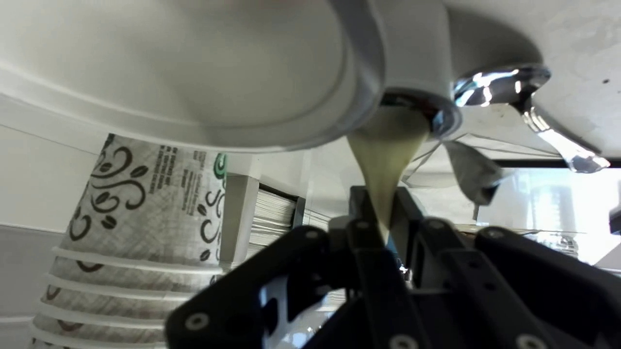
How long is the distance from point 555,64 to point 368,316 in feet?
0.494

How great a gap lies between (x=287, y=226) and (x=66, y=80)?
1.361ft

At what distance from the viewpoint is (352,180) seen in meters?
0.415

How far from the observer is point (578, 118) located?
0.202 metres

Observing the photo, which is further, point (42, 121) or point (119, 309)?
point (42, 121)

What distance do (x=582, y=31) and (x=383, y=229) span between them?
0.110 meters

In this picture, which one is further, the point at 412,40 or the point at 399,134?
the point at 399,134

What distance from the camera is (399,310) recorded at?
7.8cm

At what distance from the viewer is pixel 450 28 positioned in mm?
147

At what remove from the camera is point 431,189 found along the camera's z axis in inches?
15.45

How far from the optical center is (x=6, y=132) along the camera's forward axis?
38.7 centimetres

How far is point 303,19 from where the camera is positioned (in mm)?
129

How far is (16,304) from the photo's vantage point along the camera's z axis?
0.400 meters

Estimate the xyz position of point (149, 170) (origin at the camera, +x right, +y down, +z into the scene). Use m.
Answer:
(-0.083, -0.003, 0.181)

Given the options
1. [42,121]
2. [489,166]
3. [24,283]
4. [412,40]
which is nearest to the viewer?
[412,40]

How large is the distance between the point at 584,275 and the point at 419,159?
0.692 feet

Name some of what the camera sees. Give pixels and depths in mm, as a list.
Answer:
- white spoon [387, 154]: 150 mm
- white bowl [272, 138]: 152 mm

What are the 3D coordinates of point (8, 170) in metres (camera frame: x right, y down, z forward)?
(-0.331, -0.005, 0.387)
